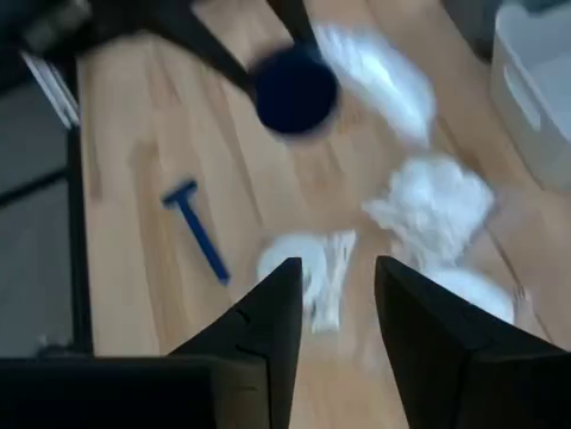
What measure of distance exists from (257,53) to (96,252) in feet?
0.921

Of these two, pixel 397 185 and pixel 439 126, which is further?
pixel 439 126

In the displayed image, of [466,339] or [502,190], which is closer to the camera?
[466,339]

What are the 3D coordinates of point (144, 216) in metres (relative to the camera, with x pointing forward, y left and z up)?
(0.410, 0.145, -0.002)

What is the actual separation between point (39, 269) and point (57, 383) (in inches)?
69.31

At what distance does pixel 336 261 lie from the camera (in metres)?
0.309

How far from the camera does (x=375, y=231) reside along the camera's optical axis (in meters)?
0.327

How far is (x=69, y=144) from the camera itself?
19.12 inches

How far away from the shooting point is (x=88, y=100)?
19.99 inches

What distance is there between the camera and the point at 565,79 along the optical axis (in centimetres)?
32.4

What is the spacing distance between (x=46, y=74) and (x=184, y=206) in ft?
0.880

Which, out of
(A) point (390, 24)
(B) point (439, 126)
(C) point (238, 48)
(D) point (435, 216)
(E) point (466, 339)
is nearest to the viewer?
(E) point (466, 339)

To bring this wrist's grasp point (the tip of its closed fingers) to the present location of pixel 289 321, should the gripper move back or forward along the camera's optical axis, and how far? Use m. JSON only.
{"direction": "back", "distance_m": 0.035}

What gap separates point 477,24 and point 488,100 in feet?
0.222

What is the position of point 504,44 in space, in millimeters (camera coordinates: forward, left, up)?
(268, -159, 123)

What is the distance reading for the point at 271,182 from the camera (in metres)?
0.379

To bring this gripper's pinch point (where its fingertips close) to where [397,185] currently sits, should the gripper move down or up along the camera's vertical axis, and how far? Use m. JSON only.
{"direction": "up", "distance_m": 0.042}

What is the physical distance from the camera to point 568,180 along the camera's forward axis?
0.901 ft

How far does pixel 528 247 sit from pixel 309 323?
17.9 centimetres

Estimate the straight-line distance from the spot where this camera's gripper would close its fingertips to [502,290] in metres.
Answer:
0.230

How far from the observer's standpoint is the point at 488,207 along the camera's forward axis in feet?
0.973

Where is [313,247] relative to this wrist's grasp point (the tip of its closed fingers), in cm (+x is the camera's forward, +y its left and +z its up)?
(20.3, -0.5, -0.8)

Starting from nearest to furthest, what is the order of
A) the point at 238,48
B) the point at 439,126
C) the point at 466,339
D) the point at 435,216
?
1. the point at 466,339
2. the point at 435,216
3. the point at 439,126
4. the point at 238,48

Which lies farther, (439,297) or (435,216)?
(435,216)

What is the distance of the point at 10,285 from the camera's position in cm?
154.6

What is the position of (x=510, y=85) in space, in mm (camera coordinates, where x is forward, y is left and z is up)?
(284, -173, 99)

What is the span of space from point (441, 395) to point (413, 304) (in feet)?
0.061
